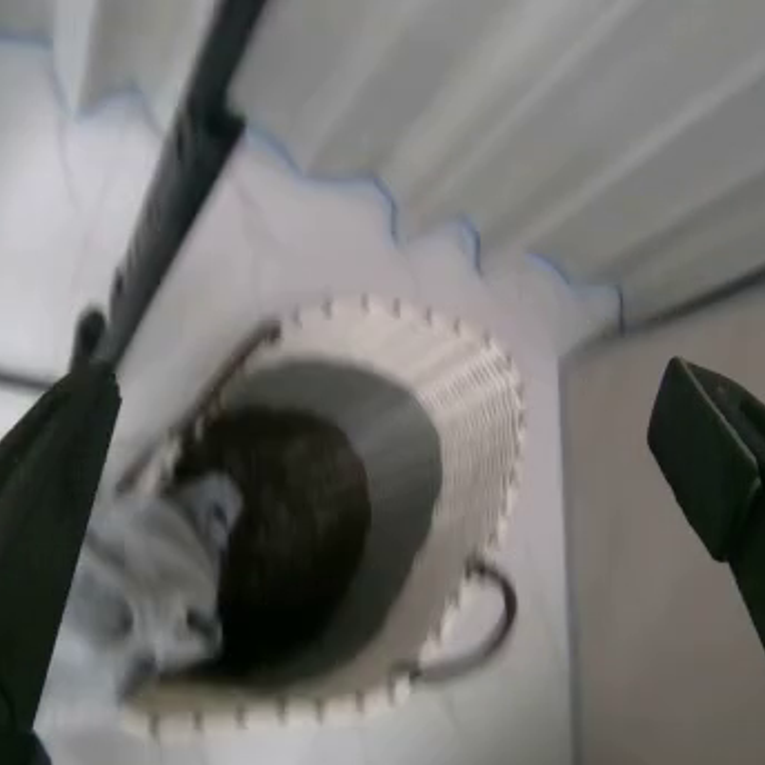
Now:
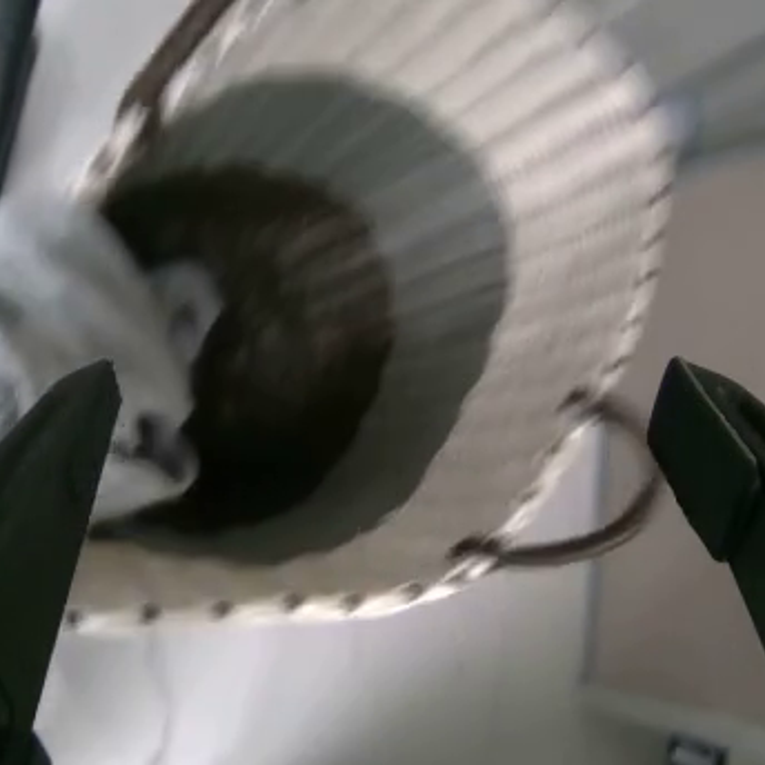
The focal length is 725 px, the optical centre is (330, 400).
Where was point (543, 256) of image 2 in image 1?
[460, 457]
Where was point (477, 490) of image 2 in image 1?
[412, 628]
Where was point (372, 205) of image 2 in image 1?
[349, 423]
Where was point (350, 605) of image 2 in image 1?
[317, 705]
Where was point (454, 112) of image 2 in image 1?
[388, 367]
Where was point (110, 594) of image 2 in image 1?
[176, 707]
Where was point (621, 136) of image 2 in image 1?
[495, 377]
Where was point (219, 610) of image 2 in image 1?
[238, 710]
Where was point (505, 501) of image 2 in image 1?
[426, 635]
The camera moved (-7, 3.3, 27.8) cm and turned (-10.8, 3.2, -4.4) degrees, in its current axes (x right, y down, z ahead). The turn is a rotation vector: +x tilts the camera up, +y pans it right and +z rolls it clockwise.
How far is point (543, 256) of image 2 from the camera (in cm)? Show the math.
In image 1: (460, 457)
Lens distortion: small
Without the rotation = (460, 457) rotated by (10.8, -3.2, 4.4) degrees = (419, 328)
Shift in x = 419 − 543 = -124 px
Pixels from centre = 419 − 330 = 89 px
Depth = (focal length × move right − pixels from centre × move ahead) ÷ shift = (725 × (-7) − 89 × 27.8) ÷ (-124) = (-5075 − 2474.2) ÷ (-124) = -7549.2 ÷ (-124) = 60.9 cm
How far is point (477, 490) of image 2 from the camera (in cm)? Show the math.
In image 1: (412, 628)
Lens distortion: small
Without the rotation = (412, 628) rotated by (10.8, -3.2, 4.4) degrees = (357, 488)
Shift in x = 357 − 477 = -120 px
Pixels from centre = 357 − 330 = 27 px
Depth = (focal length × move right − pixels from centre × move ahead) ÷ shift = (725 × (-7) − 27 × 27.8) ÷ (-120) = (-5075 − 750.6) ÷ (-120) = -5825.6 ÷ (-120) = 48.5 cm
